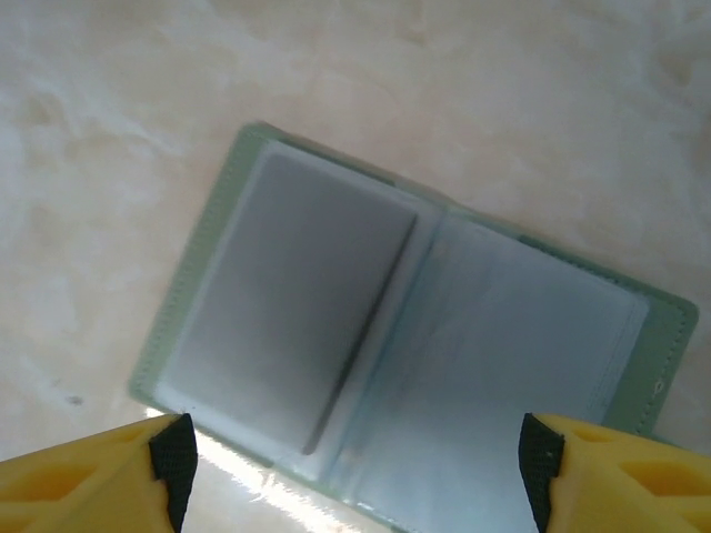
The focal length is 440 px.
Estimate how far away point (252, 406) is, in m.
0.150
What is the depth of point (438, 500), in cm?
13.7
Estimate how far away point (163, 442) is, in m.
0.080
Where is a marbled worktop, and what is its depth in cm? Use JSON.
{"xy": [112, 167], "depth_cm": 16.2}
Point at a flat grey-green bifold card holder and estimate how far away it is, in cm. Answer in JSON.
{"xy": [411, 334], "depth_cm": 14.3}
